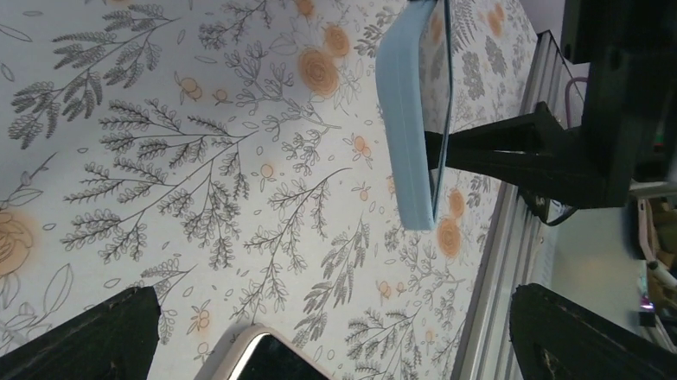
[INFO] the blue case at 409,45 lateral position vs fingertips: right 21mm
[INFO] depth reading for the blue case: 105mm
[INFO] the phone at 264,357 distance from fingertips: 136mm
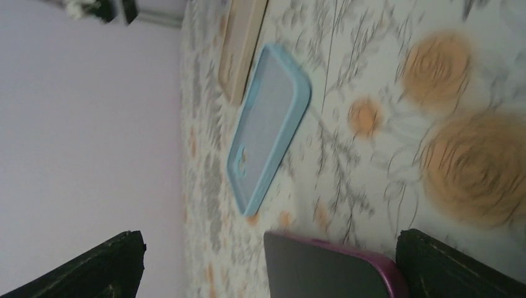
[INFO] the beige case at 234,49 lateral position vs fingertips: left 39mm
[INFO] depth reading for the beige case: 310mm
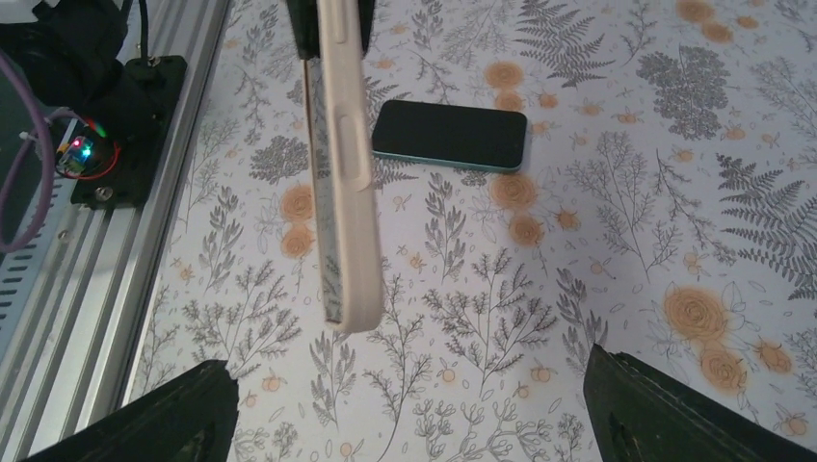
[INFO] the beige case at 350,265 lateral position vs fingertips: left 19mm
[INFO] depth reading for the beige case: 111mm
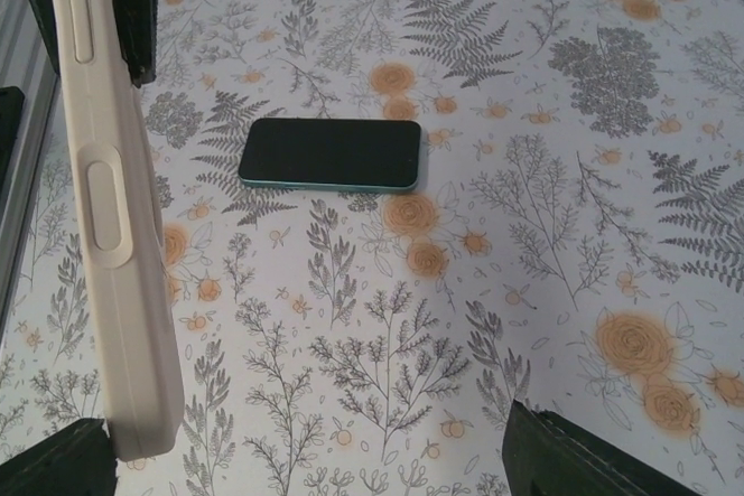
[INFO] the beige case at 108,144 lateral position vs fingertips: left 45mm
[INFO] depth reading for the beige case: 100mm
